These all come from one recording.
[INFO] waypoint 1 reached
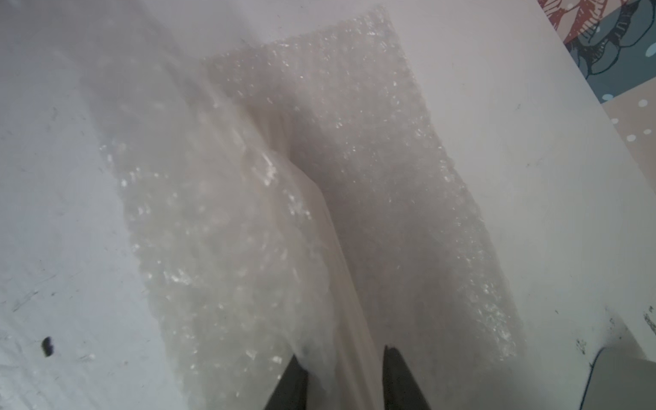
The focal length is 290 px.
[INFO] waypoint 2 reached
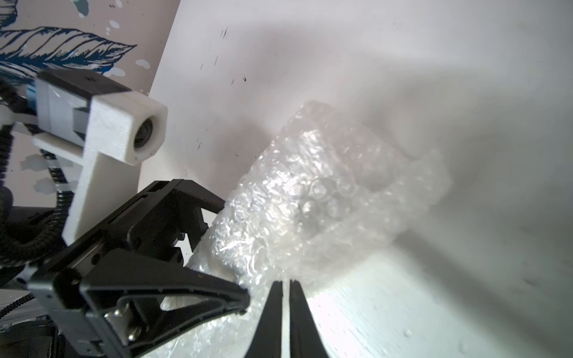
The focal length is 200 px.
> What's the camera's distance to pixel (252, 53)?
It's roughly 237 mm from the lens.
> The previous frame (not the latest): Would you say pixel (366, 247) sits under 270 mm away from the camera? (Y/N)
Y
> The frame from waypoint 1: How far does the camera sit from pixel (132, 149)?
It's roughly 152 mm from the lens.
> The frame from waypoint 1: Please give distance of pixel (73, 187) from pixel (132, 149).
Close to 29 mm.
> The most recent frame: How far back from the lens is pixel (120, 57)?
Close to 445 mm.
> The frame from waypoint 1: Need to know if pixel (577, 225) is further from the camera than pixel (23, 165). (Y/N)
Y
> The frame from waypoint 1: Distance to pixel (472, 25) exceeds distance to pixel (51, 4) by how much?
112 mm.
